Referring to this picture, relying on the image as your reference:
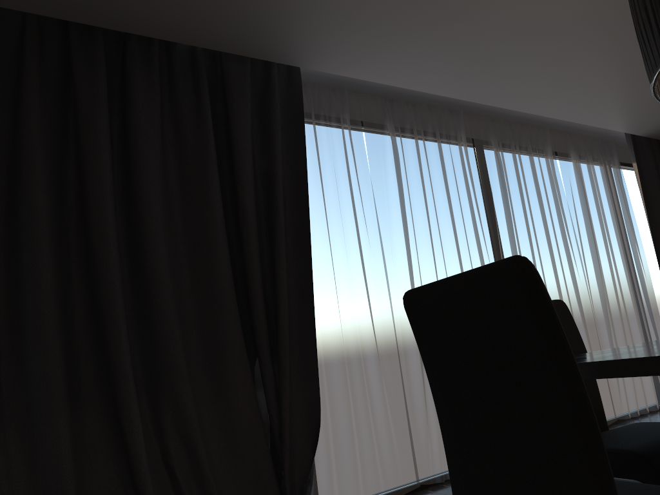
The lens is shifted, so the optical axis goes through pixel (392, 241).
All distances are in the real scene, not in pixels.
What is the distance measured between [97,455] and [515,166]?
12.1ft

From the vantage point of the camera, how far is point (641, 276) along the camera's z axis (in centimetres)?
557

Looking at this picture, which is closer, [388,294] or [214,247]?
[214,247]

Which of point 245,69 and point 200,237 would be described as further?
point 245,69

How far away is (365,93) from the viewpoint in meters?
4.05

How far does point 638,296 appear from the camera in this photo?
18.0ft

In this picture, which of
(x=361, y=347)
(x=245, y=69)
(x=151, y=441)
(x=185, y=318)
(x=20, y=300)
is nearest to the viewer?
(x=20, y=300)

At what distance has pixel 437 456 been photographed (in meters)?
3.64

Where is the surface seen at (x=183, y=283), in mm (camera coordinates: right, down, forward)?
(-1047, 211, 2841)

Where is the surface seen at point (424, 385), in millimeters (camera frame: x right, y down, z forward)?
(207, 933, 3675)

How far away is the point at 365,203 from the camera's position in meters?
3.83

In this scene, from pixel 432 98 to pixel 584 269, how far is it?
2.11 meters

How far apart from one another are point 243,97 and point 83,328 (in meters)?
1.47

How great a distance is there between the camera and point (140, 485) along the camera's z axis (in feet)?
7.63

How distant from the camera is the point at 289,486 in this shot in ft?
9.34

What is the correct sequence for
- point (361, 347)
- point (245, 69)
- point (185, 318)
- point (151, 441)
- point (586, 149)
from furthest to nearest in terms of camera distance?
1. point (586, 149)
2. point (361, 347)
3. point (245, 69)
4. point (185, 318)
5. point (151, 441)

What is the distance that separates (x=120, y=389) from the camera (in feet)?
7.85

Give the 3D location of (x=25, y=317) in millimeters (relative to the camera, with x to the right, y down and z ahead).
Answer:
(-1496, 308, 2311)

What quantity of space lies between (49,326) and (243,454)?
108 centimetres

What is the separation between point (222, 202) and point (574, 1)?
2.16m

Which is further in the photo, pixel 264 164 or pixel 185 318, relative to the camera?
pixel 264 164

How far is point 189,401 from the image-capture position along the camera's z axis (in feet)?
8.62

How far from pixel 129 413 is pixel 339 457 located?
1312 mm
